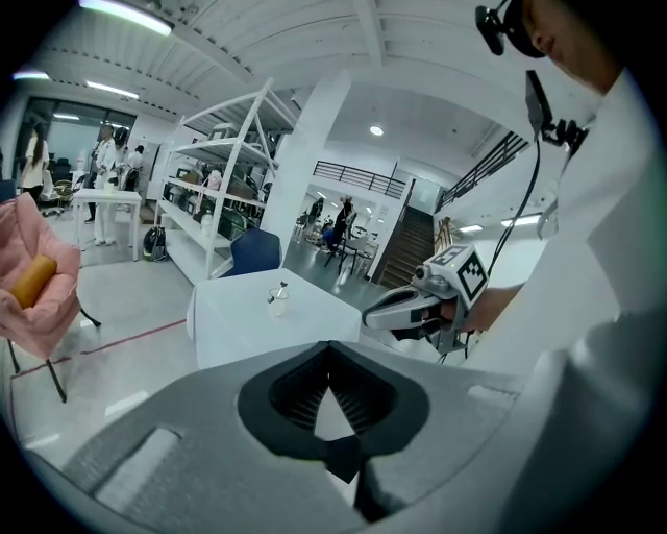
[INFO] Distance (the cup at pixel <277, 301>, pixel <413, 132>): 7.14 m.
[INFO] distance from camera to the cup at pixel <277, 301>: 0.58 m.
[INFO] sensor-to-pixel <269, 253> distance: 1.25 m.
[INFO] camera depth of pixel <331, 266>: 3.23 m.
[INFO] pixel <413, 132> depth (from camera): 4.45 m.
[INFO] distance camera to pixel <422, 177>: 5.62 m.
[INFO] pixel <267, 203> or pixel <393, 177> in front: Pixel <267, 203>.
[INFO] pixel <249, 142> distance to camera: 1.05 m.
